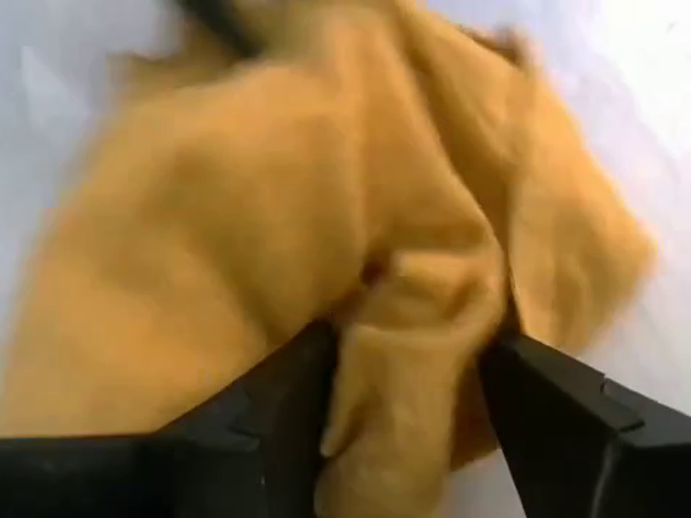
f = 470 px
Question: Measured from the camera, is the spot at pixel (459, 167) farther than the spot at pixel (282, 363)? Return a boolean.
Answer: True

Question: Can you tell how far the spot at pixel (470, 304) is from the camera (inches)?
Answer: 3.8

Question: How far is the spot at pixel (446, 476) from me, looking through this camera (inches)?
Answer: 4.1

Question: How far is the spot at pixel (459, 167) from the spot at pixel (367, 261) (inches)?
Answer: 1.2

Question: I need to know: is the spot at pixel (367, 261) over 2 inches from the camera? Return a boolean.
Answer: True

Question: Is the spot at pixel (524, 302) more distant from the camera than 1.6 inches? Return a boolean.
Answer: True

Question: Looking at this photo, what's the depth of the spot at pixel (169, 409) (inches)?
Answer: 3.8

